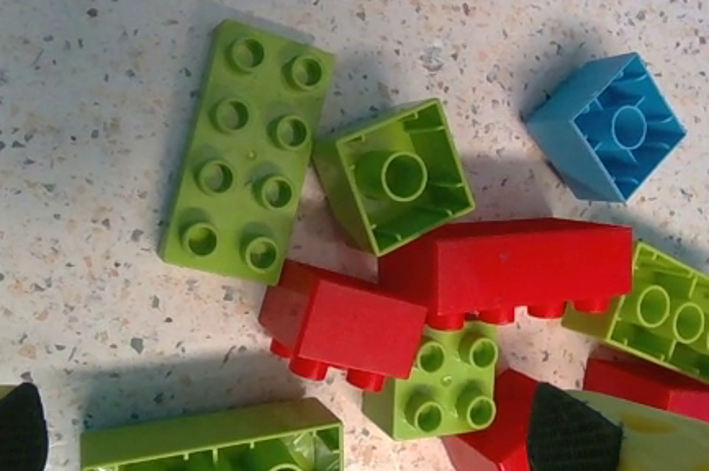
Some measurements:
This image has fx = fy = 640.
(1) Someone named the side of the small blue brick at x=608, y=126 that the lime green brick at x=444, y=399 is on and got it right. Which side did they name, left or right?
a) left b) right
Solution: a)
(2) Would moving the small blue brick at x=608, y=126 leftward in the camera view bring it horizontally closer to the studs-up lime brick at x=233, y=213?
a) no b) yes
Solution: b)
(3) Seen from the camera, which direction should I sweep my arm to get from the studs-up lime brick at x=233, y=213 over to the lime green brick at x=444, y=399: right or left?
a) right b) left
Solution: a)
